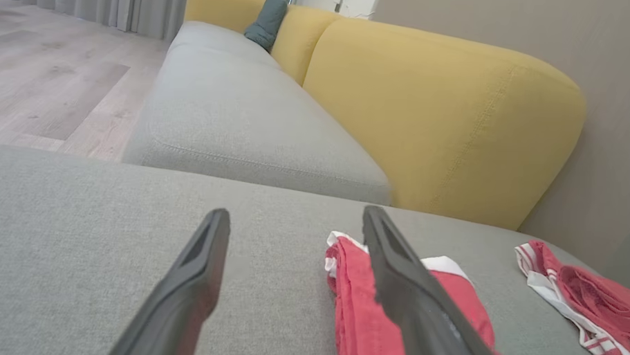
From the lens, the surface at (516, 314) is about 14.7 in away.
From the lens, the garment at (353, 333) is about 8.7 in away.
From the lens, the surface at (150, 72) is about 84.6 in away.
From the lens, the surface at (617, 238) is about 27.5 in away.
